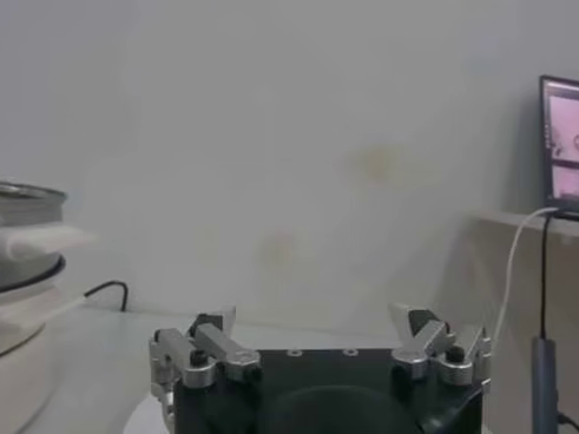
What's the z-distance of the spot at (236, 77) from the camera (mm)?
670 millimeters

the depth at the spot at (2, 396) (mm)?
323 millimeters

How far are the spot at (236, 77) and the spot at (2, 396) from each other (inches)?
21.3 inches

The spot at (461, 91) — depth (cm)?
68.1 centimeters

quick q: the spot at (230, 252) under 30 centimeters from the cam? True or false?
false

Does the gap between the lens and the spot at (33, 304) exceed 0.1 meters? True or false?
true

